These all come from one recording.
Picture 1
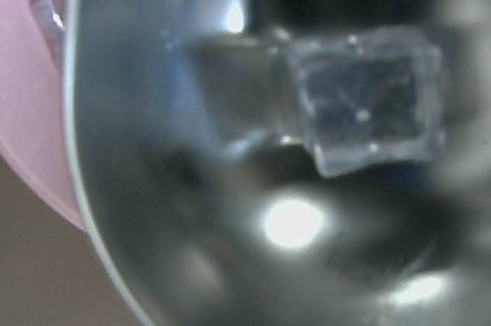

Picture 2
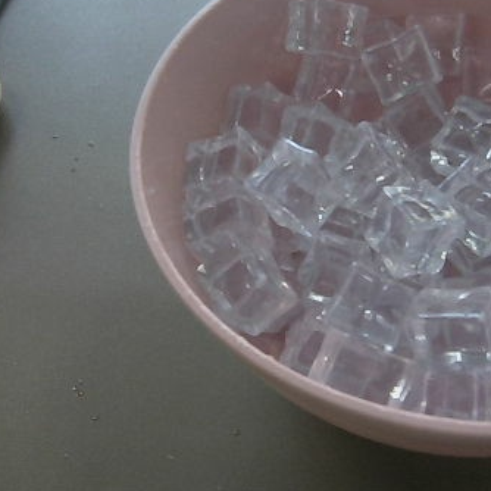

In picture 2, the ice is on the right.
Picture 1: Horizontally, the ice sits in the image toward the right.
